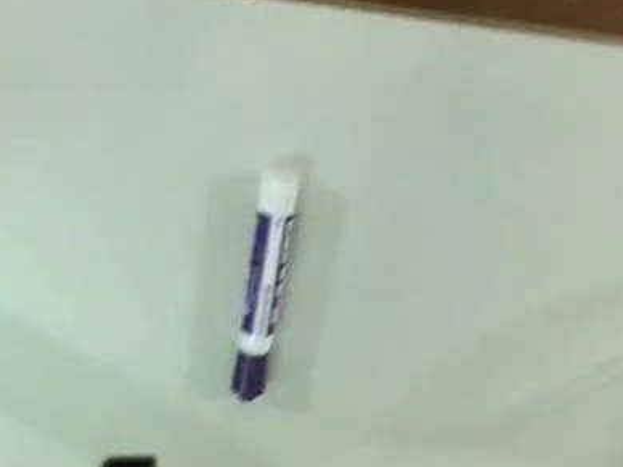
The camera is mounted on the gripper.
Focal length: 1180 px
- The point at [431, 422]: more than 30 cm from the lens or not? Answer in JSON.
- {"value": true}
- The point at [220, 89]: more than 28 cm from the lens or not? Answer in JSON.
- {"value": true}
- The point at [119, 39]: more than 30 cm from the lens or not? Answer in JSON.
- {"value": true}
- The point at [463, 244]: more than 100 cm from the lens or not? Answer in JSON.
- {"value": false}
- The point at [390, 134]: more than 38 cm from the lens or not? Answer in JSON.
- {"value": true}
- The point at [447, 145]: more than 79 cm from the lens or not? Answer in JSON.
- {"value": false}
